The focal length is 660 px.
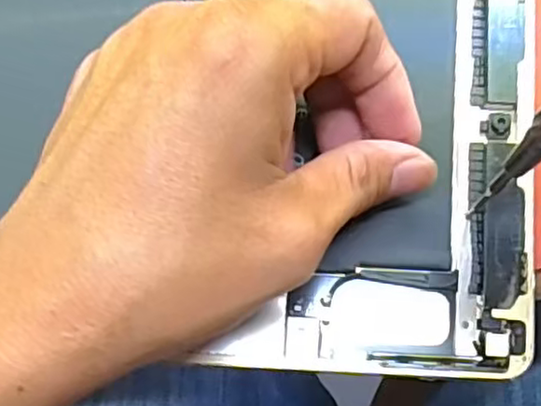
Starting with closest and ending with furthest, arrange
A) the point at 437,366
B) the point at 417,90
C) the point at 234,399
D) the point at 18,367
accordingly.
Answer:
the point at 18,367 < the point at 437,366 < the point at 417,90 < the point at 234,399

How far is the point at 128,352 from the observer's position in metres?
0.152

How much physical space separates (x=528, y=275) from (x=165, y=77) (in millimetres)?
128

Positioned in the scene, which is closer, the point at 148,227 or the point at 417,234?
the point at 148,227

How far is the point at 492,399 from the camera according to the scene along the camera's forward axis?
1.352 ft

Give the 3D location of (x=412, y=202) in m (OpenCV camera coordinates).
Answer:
(0.047, 0.000, 0.219)

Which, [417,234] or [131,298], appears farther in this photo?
[417,234]

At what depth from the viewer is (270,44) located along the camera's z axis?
0.153 metres

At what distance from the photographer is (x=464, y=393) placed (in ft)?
1.407

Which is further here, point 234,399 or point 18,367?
point 234,399

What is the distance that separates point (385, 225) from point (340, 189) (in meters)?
0.042

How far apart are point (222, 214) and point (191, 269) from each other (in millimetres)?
14

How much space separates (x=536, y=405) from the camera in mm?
391

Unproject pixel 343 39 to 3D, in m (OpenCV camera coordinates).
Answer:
(0.019, -0.040, 0.175)

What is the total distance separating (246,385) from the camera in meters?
0.420

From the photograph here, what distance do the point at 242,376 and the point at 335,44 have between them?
29.6 cm

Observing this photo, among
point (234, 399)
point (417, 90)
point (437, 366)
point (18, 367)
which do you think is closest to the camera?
point (18, 367)

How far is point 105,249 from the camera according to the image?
0.481 feet

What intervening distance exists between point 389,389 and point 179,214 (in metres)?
0.501

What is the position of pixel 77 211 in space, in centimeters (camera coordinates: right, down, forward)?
(-4.3, 0.2, 15.1)

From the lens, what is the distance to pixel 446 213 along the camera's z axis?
0.710 feet

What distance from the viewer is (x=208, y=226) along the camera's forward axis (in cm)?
15.1
